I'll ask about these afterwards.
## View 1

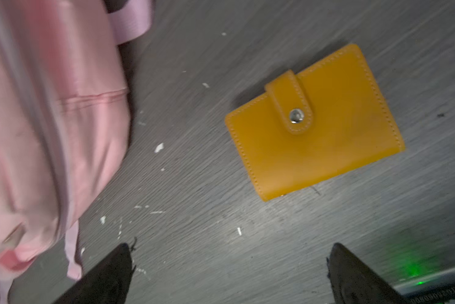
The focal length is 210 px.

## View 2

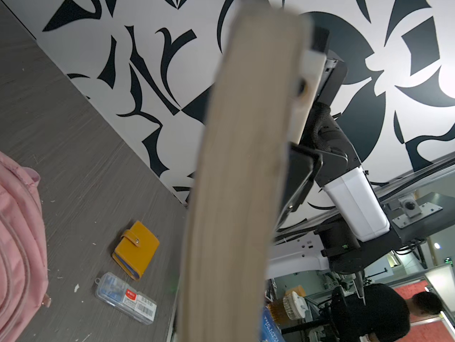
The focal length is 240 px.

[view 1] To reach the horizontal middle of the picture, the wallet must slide left.
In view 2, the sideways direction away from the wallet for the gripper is right.
